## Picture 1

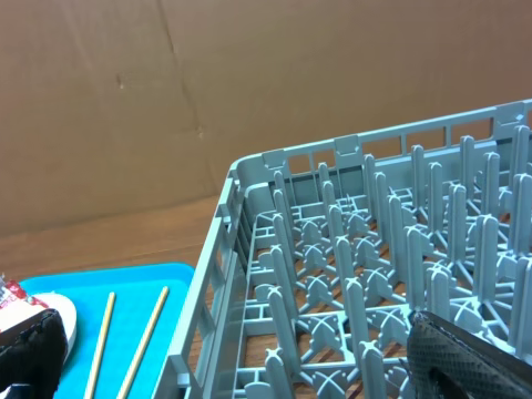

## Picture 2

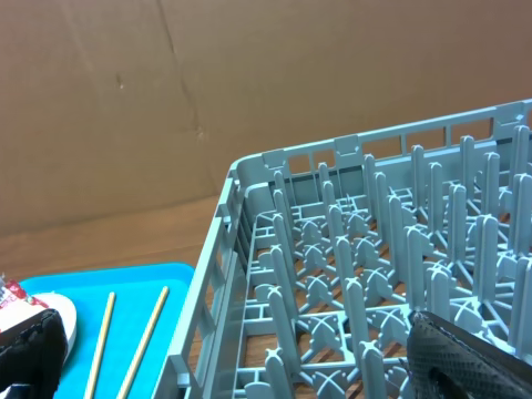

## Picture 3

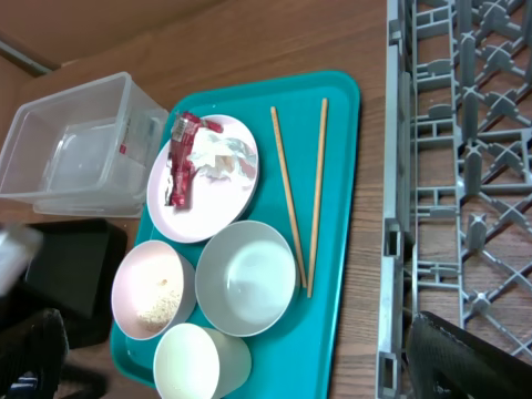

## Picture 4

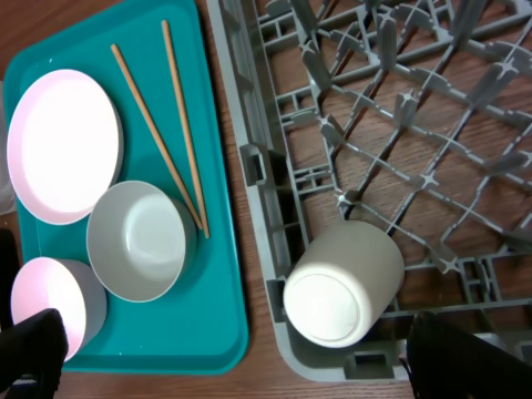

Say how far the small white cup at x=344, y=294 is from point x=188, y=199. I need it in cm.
Approximately 20.8 cm.
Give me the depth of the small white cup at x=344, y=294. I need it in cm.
Approximately 21.8 cm.
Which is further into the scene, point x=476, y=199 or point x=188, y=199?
Point x=188, y=199.
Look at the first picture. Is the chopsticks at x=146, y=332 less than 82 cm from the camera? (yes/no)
Yes.
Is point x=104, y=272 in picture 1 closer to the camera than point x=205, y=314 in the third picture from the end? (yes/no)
No.
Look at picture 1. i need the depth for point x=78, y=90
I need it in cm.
Approximately 56.5 cm.
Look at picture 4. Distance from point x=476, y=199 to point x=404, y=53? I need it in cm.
Approximately 13.0 cm.
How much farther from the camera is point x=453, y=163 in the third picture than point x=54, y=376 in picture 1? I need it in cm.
28.0 cm.
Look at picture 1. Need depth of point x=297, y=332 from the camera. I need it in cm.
Approximately 32.3 cm.
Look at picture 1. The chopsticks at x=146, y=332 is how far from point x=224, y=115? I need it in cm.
Approximately 35.7 cm.
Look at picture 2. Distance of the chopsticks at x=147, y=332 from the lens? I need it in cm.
Approximately 35.6 cm.
